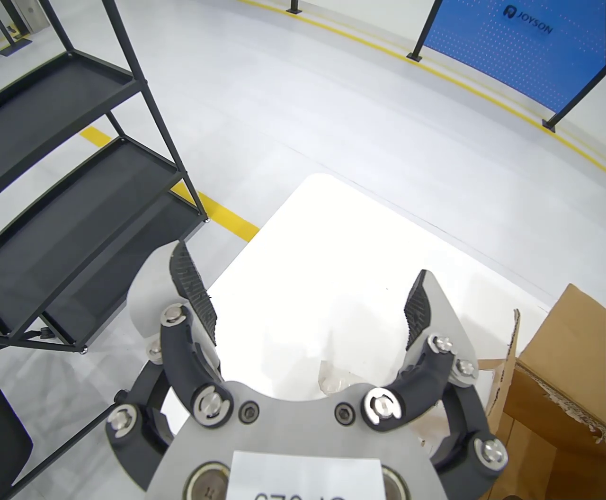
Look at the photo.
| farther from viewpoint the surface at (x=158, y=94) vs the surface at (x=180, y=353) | the surface at (x=158, y=94) |
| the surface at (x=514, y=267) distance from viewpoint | 1.21 meters |
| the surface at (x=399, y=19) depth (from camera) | 1.89 meters |
